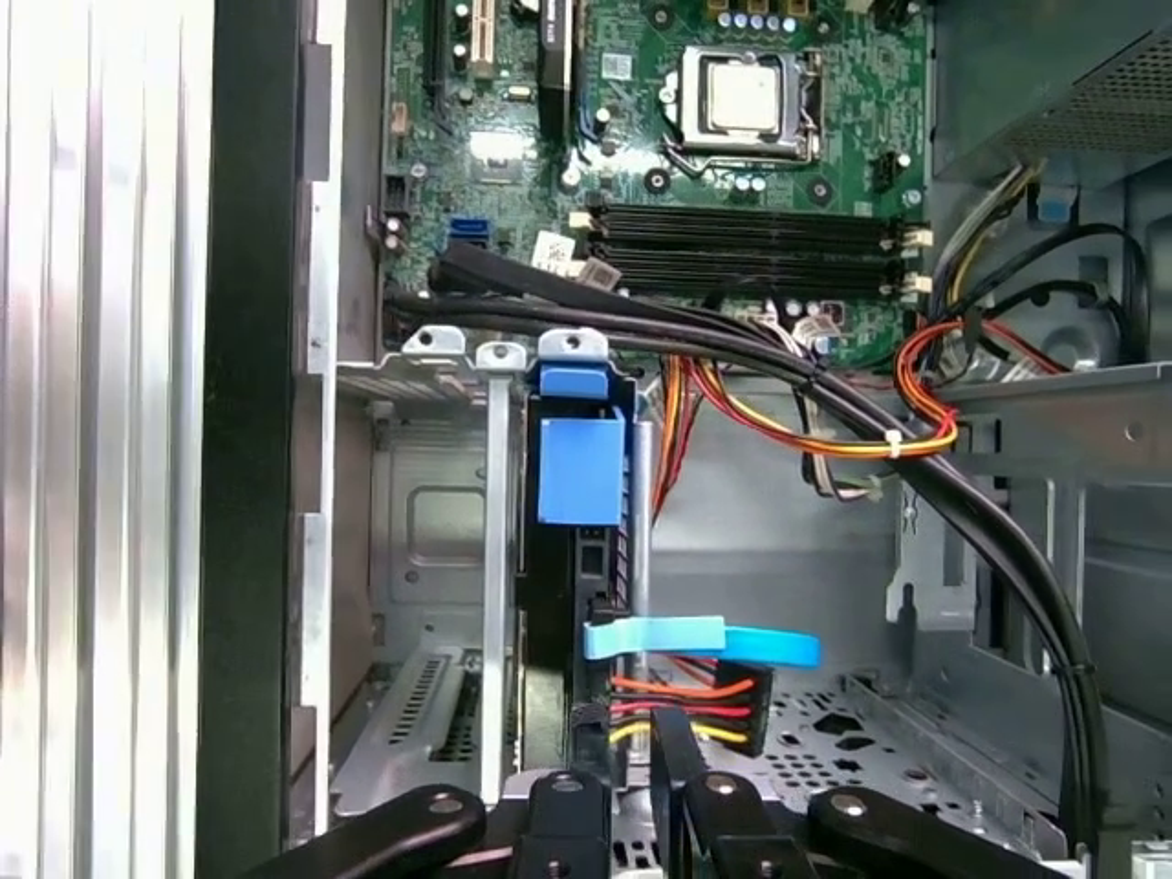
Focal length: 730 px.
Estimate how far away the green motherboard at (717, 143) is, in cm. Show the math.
Actual size ≈ 24.6 cm
Edges: (385, 143), (923, 143)
Size in the image = 923 − 385 = 538 px
Depth = focal length × actual size / size in the image = 730 × 24.6 / 538 = 33.4 cm
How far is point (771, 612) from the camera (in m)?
0.34
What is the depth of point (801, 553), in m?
0.34
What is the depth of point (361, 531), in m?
0.31
